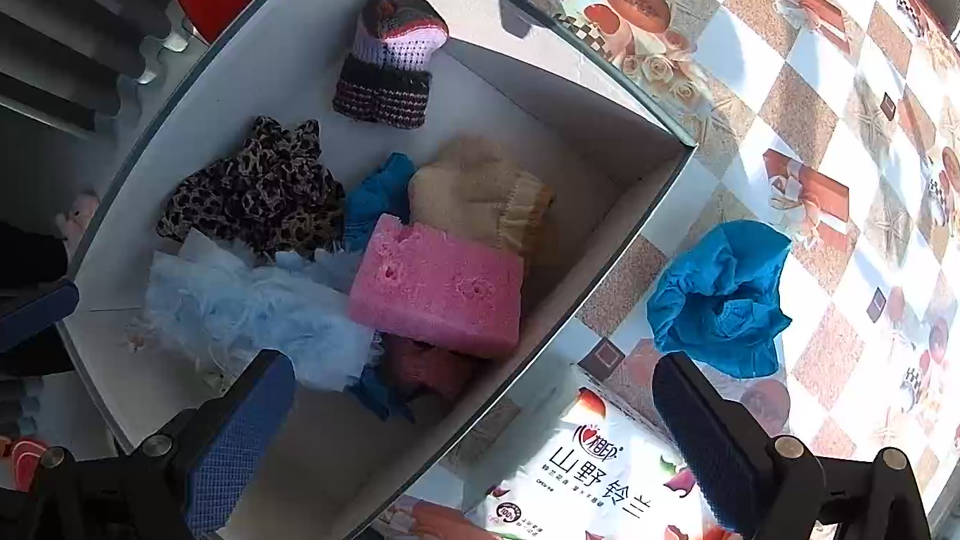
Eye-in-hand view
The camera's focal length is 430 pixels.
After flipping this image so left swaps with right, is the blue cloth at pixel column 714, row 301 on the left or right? left
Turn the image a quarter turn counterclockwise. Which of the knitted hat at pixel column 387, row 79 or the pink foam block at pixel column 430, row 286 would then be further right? the pink foam block
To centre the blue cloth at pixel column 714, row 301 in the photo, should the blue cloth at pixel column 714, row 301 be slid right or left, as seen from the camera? left
